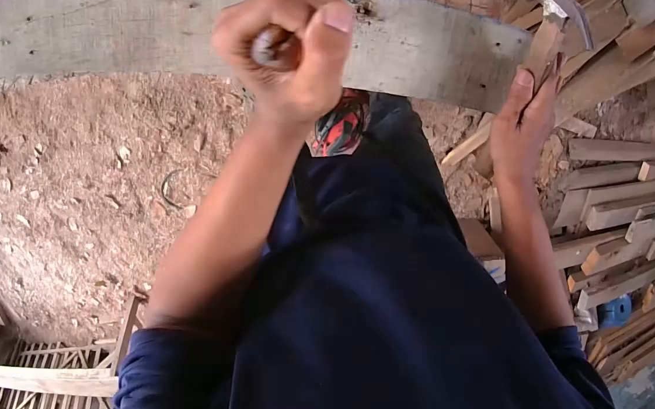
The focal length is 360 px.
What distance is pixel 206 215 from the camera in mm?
282

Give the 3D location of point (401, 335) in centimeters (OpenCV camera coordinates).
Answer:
(5.1, 8.9, 22.9)

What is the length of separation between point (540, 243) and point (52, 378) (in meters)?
2.024

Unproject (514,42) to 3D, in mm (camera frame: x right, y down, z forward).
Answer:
(217, -182, 342)

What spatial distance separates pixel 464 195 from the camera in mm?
1582

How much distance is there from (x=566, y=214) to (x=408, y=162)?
5.384ft

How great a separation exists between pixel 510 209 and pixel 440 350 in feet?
0.771

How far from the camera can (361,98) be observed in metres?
1.212

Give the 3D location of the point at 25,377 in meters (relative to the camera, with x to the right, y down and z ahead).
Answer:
(-1.530, 0.922, 1.193)

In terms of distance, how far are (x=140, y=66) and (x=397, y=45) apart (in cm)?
27.7

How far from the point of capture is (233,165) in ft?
0.880

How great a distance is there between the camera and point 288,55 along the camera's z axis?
0.176 meters

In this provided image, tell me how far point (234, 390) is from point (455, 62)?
0.374m

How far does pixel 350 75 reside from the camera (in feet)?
1.179

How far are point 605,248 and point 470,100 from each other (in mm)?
1783

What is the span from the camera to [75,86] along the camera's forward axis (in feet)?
3.498

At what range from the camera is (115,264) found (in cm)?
156.6

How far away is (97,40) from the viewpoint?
0.307 m
